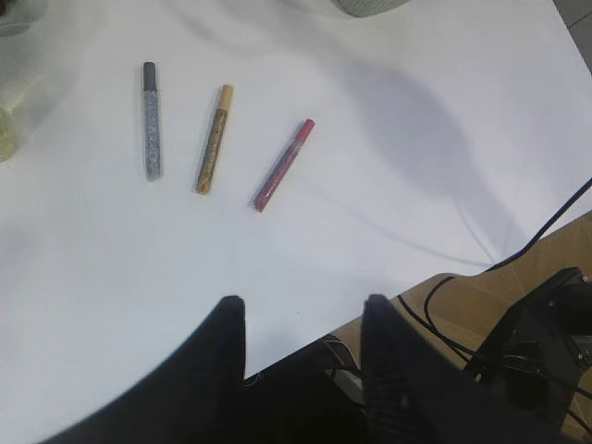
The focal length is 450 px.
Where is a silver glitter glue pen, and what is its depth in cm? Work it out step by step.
Location: (149, 94)
Opposite edges: (149, 62), (153, 180)
Apparent size = sqrt((153 - 149)^2 + (180 - 62)^2) = 118 px
Actual size ≈ 12.9 cm
Distance = focal length * actual size / apparent size = 450 * 12.9 / 118 = 49.2 cm
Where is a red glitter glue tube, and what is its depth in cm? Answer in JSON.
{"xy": [274, 179], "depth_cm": 50.5}
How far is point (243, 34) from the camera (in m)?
0.546
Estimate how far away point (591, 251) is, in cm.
171.0
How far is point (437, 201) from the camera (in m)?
0.585
